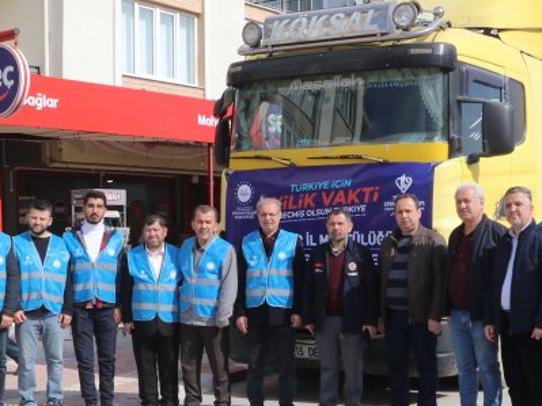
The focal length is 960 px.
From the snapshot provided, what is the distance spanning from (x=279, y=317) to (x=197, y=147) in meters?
9.01

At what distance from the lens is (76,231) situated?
827 centimetres

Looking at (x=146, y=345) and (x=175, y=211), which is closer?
(x=146, y=345)

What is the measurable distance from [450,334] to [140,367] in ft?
8.46

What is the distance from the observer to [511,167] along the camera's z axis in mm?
8399

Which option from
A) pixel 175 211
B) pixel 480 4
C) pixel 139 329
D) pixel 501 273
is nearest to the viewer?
pixel 501 273

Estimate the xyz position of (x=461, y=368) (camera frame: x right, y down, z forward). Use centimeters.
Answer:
(143, 124, 709)

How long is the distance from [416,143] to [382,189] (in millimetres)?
471

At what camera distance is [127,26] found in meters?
17.6

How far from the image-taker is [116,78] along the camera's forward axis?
55.6ft

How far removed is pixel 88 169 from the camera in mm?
16088

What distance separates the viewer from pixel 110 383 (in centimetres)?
802

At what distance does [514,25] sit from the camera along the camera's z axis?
9588 mm

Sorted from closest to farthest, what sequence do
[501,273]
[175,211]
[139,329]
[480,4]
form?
[501,273], [139,329], [480,4], [175,211]

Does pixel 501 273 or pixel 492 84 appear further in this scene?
pixel 492 84

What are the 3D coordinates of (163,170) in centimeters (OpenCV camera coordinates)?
(-190, -58, 1722)

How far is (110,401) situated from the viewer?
8013mm

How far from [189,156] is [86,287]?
28.5ft

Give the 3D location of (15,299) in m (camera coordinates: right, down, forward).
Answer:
(-2.05, 0.78, 7.79)

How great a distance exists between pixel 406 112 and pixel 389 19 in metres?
0.81

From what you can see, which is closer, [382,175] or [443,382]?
[382,175]

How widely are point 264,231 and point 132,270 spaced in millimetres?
1138

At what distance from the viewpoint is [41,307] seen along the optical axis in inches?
311
